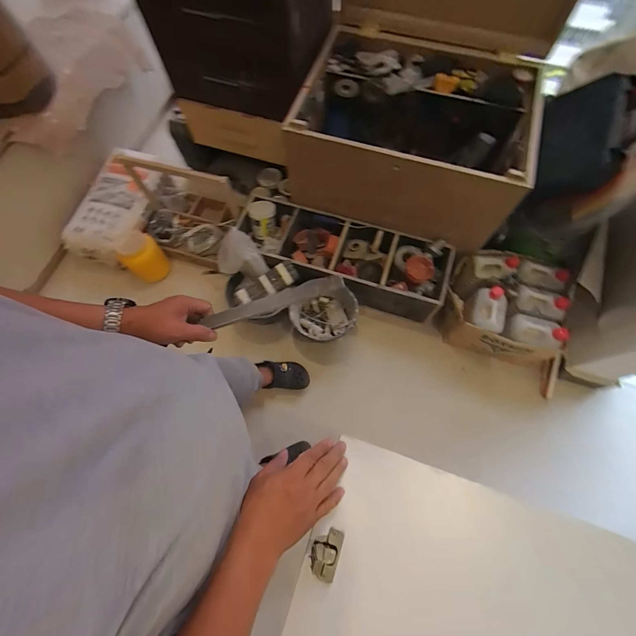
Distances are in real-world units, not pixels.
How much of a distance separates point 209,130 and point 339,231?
0.749 metres

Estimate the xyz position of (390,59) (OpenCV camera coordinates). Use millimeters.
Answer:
(269, -952, 1149)

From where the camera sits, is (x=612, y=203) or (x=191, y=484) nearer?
(x=191, y=484)

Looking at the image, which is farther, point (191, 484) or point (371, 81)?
point (371, 81)

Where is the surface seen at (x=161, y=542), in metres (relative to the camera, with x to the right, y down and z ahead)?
(-0.120, 0.171, 0.237)

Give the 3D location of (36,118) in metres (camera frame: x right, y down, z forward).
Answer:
(-1.094, -0.773, 1.210)

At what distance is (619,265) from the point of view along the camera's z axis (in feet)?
3.347

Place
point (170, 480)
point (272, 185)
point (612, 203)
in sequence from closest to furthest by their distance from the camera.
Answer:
point (170, 480) → point (612, 203) → point (272, 185)

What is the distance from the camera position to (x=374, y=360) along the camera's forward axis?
1.325 meters

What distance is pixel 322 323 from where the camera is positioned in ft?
4.184

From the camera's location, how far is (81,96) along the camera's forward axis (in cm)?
123.0

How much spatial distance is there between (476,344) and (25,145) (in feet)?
6.364

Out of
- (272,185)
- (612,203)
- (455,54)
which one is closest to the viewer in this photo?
(612,203)

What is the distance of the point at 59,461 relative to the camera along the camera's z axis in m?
0.177

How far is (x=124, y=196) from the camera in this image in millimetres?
1411

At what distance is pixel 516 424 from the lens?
46.30 inches

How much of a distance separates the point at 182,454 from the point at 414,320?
1.200 metres

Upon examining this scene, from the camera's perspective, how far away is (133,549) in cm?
21.6

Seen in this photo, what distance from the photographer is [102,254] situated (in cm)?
141.0

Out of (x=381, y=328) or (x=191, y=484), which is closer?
(x=191, y=484)

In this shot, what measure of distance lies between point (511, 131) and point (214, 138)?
121.6cm

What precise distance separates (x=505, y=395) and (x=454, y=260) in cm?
59.6

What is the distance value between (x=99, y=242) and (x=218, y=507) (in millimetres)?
1458
